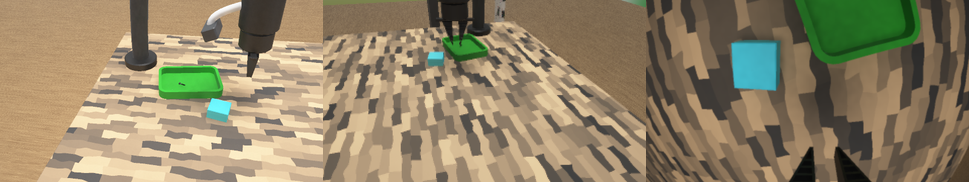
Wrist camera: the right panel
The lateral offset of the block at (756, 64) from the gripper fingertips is 5.6 centimetres to the left.
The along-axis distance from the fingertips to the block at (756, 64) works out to 4.9 centimetres.
